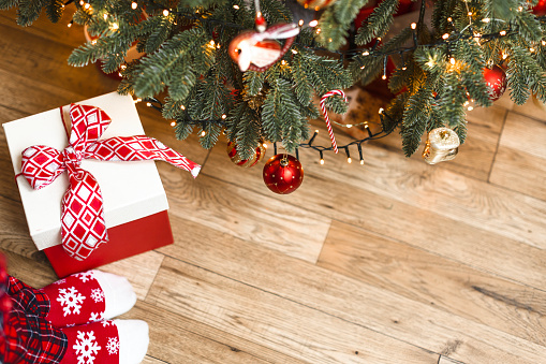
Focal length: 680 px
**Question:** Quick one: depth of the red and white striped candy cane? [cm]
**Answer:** 112.0

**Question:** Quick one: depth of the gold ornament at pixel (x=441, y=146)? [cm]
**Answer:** 108.3

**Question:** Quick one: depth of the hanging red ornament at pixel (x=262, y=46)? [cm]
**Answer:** 91.2

